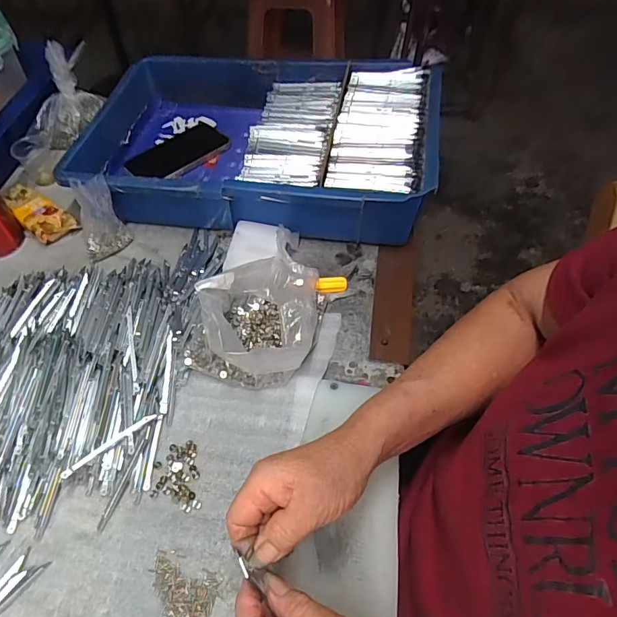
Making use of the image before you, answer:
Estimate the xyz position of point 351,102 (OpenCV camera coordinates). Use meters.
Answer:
(0.045, -0.244, 0.569)

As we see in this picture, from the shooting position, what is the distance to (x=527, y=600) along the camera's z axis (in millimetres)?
220

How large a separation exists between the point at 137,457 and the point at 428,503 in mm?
241

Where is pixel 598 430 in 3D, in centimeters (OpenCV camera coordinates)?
(13.3, 5.8, 22.1)

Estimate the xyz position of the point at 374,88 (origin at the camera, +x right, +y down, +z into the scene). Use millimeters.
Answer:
(76, -270, 594)

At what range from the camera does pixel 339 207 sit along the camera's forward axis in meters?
0.472

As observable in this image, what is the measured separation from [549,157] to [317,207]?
4.420 ft

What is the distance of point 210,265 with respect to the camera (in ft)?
1.625

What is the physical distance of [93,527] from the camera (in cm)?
32.7

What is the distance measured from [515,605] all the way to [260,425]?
8.74 inches

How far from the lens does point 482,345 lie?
0.343 m

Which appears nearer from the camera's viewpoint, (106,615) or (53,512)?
(106,615)

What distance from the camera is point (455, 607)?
0.272 meters

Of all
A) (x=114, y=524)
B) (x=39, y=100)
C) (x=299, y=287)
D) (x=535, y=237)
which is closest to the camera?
(x=114, y=524)

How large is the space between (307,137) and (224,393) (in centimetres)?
33.1

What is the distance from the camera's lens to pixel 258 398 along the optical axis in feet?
1.317

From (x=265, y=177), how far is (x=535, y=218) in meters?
1.123

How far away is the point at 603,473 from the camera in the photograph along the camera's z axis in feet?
0.689

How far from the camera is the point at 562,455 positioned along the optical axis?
233mm

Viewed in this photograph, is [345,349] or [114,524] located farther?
[345,349]

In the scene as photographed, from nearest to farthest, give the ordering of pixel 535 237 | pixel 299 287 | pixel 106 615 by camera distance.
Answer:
pixel 106 615, pixel 299 287, pixel 535 237

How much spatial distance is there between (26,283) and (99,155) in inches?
8.06
